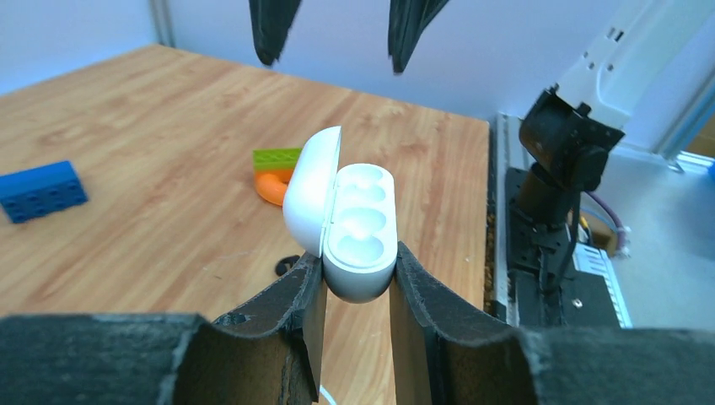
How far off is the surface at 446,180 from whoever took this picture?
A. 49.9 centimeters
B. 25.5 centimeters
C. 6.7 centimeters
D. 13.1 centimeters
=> A. 49.9 centimeters
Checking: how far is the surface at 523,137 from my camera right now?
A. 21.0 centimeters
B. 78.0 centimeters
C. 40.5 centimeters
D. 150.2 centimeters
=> C. 40.5 centimeters
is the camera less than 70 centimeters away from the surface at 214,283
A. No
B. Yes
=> B. Yes
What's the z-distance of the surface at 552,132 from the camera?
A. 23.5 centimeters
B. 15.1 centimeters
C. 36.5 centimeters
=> C. 36.5 centimeters
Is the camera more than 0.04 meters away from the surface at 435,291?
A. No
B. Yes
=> B. Yes
